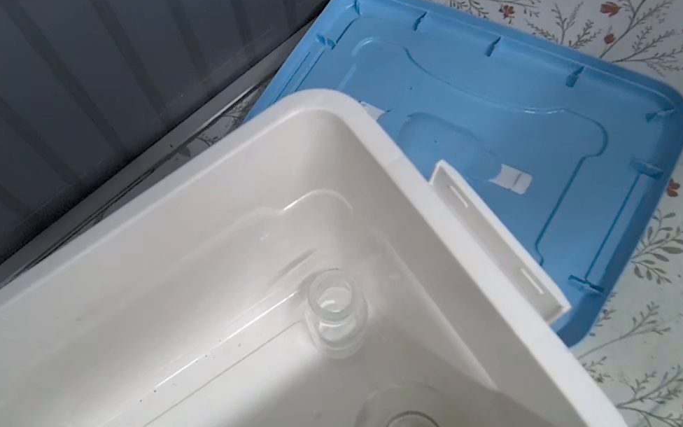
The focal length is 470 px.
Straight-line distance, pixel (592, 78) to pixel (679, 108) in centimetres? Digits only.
6.9
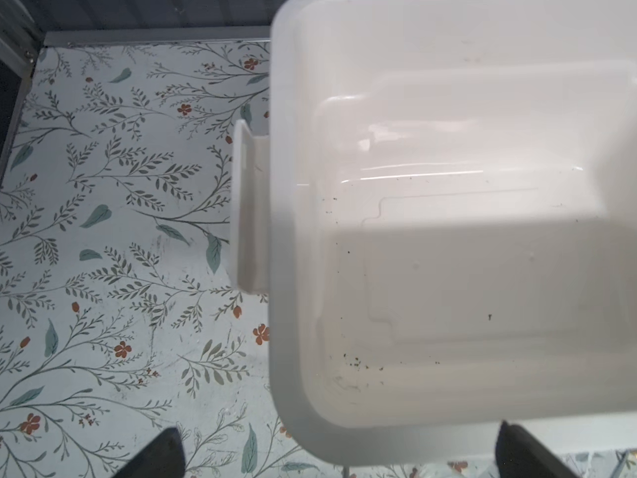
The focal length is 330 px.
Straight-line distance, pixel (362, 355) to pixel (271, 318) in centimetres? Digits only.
17.7
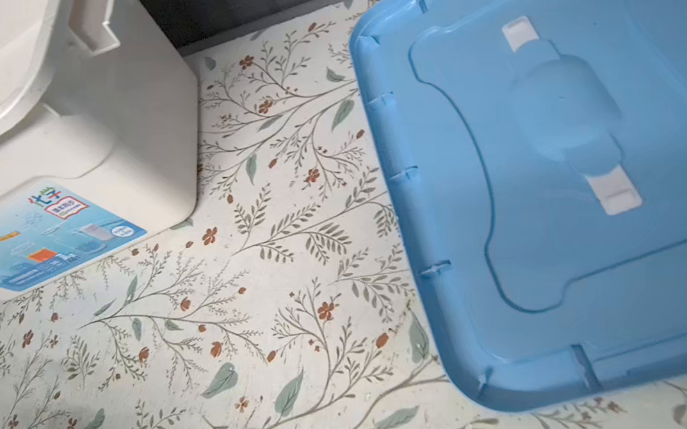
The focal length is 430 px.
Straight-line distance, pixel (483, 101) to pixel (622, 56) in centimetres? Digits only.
8.7
